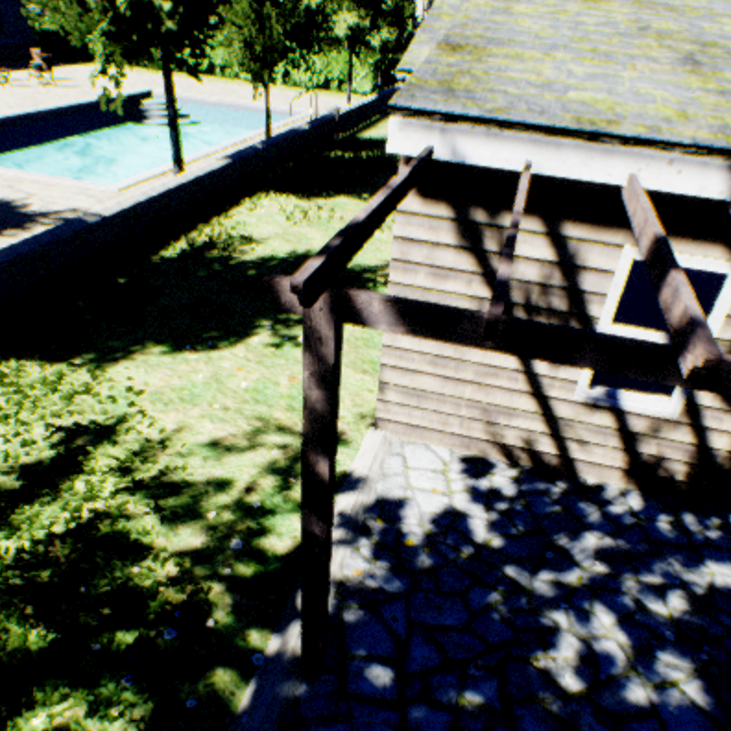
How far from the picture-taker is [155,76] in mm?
33452

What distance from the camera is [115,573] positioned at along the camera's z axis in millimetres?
4910

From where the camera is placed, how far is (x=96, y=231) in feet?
34.8

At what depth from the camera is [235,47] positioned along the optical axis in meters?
18.2

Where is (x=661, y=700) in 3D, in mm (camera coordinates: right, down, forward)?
(2297, 2601, 4191)

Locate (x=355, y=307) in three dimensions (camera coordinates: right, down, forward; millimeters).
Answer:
(-45, -246, 2836)

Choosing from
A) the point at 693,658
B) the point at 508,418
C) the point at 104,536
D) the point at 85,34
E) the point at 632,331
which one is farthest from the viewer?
the point at 85,34

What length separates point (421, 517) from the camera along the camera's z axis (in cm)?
581

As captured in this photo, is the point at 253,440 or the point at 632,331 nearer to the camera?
the point at 632,331

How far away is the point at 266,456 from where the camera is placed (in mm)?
6499

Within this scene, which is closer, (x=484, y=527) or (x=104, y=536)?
(x=104, y=536)

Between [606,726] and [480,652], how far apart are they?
1.03m

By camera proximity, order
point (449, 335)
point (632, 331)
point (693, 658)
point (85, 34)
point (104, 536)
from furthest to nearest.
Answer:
1. point (85, 34)
2. point (632, 331)
3. point (104, 536)
4. point (693, 658)
5. point (449, 335)

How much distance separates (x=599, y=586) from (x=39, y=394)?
6.61 metres

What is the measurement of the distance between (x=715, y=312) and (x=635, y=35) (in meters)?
3.70

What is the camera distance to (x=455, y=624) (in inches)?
185

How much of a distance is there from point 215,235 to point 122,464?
745 cm

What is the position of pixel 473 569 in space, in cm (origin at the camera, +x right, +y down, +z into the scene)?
(101, 192, 525)

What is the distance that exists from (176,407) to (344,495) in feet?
8.42

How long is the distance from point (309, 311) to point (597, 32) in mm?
6385

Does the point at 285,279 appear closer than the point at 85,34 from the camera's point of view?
Yes

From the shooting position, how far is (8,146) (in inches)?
844

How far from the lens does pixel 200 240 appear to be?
12421 millimetres
